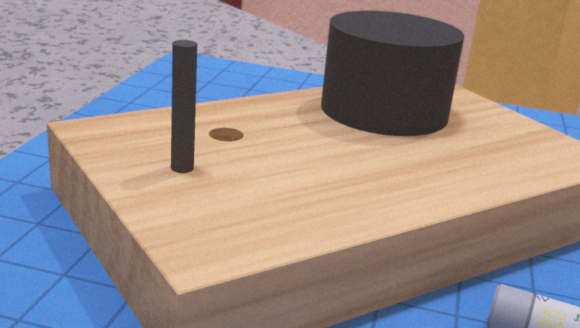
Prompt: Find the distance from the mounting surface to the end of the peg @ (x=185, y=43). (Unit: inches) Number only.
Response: 1.7

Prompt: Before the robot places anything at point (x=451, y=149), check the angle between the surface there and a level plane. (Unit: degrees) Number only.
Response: 0

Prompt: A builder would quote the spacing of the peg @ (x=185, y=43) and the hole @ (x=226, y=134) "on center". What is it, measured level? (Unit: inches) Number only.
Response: 1.3

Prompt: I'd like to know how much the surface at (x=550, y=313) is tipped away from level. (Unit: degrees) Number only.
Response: 33

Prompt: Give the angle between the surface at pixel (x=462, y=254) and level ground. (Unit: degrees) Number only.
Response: 90

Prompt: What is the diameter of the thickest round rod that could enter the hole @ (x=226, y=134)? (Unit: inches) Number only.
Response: 0.5

